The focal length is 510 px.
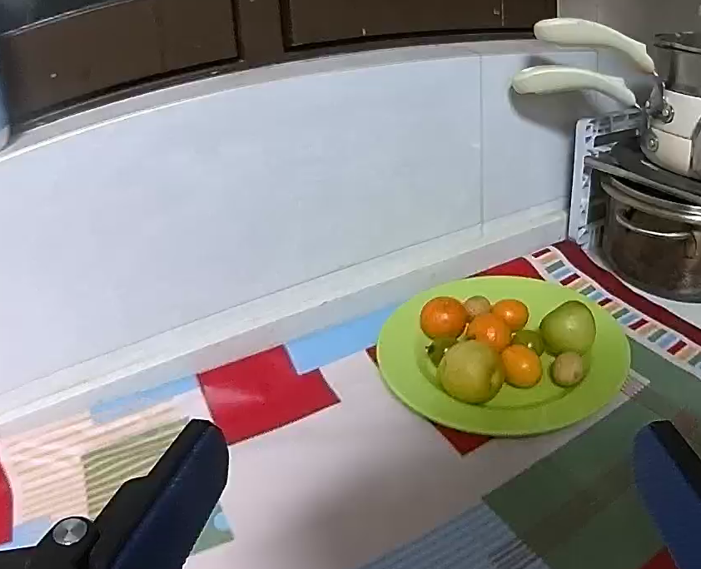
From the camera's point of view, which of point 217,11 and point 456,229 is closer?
point 217,11

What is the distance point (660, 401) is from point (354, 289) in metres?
0.296

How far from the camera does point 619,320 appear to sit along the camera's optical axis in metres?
0.458

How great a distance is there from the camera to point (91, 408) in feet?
1.310

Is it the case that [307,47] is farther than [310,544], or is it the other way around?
[307,47]

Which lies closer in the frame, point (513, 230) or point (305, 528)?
point (305, 528)

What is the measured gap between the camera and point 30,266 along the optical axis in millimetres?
354

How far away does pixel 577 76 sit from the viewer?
1.448 ft

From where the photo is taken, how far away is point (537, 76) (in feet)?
1.476

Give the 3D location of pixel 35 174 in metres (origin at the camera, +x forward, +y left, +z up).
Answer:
(0.330, 0.243, 0.081)

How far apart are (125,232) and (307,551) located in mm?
273

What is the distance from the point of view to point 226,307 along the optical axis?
0.452 m

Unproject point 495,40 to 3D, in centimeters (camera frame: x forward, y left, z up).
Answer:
(52.3, -15.9, 28.3)

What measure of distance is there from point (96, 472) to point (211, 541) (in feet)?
0.433

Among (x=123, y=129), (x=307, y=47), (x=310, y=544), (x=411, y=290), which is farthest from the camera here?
(x=411, y=290)

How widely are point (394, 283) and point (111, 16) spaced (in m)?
0.369

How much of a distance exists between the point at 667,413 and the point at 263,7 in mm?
496

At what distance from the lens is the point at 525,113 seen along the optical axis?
1.686ft

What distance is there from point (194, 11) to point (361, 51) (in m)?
0.168

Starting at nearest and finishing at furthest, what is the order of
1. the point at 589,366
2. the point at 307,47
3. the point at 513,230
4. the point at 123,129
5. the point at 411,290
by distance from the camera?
the point at 123,129 < the point at 589,366 < the point at 307,47 < the point at 411,290 < the point at 513,230

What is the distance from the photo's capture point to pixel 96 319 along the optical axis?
39.9 cm

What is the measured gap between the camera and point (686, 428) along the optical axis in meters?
0.324

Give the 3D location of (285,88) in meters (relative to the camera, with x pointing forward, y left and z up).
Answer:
(0.394, 0.057, 0.158)
